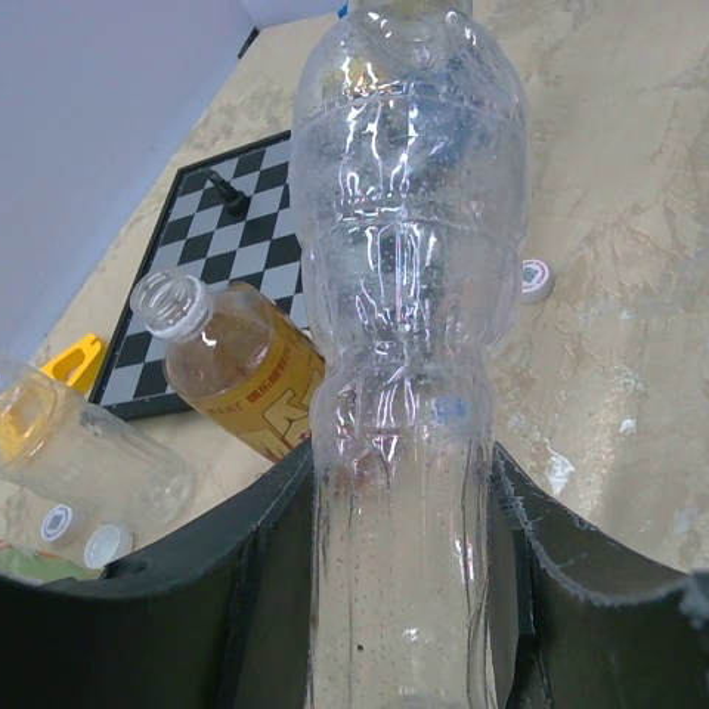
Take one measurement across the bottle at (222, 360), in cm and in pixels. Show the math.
True size ≈ 6.0 cm
Endpoints: (186, 401), (272, 304)
Size in the image = √((272 − 186)² + (401 − 304)²) = 130 px
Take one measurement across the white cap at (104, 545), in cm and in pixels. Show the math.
True size ≈ 3.7 cm
Endpoints: (83, 557), (128, 532)
Size in the image = √((128 − 83)² + (557 − 532)²) = 51 px
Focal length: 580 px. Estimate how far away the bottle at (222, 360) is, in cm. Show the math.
Depth = focal length × true size ÷ size in the image = 580 × 6.0 ÷ 130 = 26.8 cm
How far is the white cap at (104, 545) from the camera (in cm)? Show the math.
Depth = focal length × true size ÷ size in the image = 580 × 3.7 ÷ 51 = 42.1 cm
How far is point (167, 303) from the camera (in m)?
0.25
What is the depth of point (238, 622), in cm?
8.0
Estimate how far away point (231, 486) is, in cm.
40.9
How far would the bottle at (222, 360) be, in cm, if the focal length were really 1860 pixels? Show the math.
Depth = focal length × true size ÷ size in the image = 1860 × 6.0 ÷ 130 = 85.8 cm
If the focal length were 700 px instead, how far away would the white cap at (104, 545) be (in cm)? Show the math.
Depth = focal length × true size ÷ size in the image = 700 × 3.7 ÷ 51 = 50.8 cm
